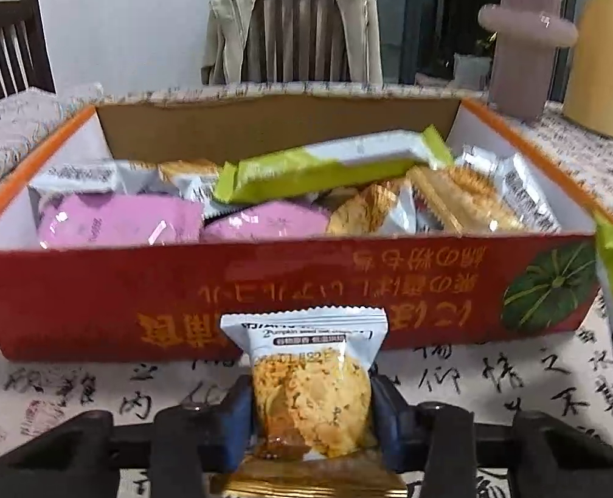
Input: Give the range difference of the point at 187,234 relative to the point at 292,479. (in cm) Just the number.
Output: 10.5
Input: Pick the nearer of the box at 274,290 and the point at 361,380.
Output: point at 361,380
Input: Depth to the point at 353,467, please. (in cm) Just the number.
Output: 11.4
